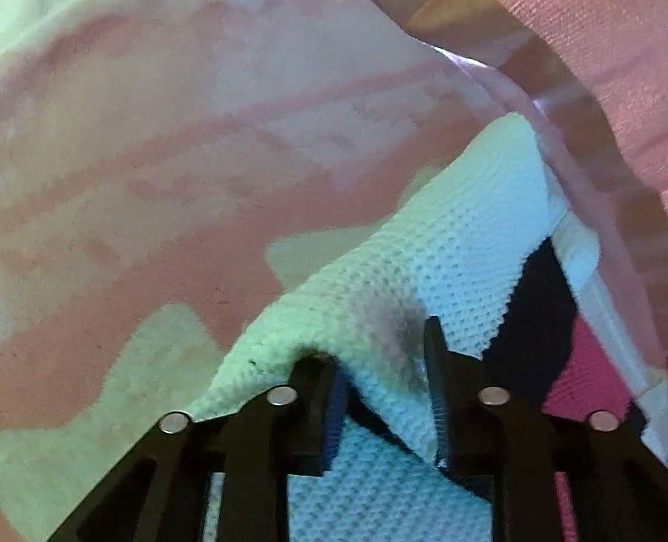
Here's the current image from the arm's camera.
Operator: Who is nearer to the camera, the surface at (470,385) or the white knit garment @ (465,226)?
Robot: the surface at (470,385)
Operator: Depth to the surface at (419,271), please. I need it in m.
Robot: 0.131m
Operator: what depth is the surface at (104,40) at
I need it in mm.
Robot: 122mm
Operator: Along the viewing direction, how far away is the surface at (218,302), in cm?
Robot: 13.0cm
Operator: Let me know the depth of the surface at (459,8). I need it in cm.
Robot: 18.9cm
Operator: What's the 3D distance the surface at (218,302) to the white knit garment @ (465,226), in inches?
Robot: 4.1in
